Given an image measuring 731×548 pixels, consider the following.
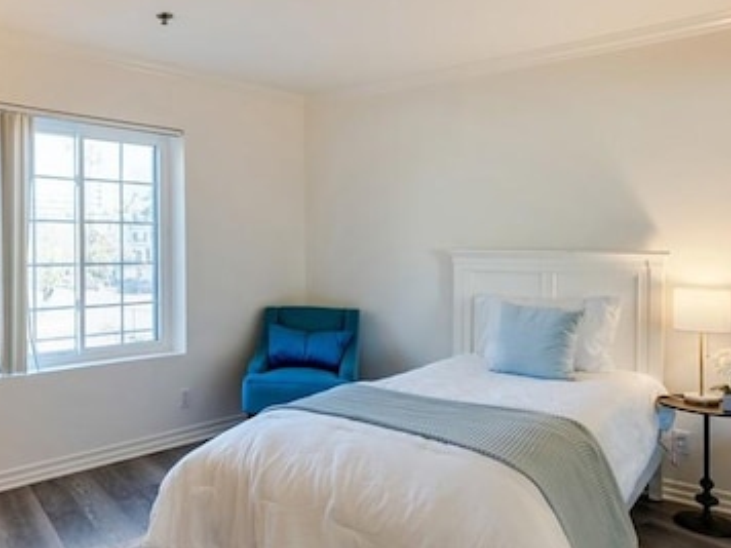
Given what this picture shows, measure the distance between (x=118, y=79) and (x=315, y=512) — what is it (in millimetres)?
3030

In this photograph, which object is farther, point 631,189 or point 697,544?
point 631,189

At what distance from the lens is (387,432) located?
222 centimetres

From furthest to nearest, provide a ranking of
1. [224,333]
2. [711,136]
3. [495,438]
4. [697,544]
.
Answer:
1. [224,333]
2. [711,136]
3. [697,544]
4. [495,438]

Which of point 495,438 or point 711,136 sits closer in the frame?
point 495,438

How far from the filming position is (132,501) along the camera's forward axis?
321 cm

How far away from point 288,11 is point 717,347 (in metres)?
2.76

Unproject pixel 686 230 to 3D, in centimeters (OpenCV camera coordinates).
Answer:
(163, -20, 369)

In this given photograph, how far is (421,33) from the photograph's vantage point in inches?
146

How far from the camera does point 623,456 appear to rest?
267 centimetres

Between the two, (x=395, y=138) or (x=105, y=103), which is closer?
(x=105, y=103)

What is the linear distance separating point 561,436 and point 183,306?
2.74 meters

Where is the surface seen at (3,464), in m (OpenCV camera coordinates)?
(-2.01, 1.06, 3.28)

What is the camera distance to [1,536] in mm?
2703

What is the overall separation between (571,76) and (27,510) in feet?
12.6

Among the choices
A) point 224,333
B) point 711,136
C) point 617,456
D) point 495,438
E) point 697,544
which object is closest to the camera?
point 495,438

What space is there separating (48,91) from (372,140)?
2206 millimetres

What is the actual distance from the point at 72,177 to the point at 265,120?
5.15 ft

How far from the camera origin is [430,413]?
8.02 ft

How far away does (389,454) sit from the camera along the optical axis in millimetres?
2025

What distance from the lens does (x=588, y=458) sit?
2.29m

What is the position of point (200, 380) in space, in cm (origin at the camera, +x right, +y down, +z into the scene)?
(-116, 74, 435)

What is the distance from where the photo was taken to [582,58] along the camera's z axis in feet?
13.1
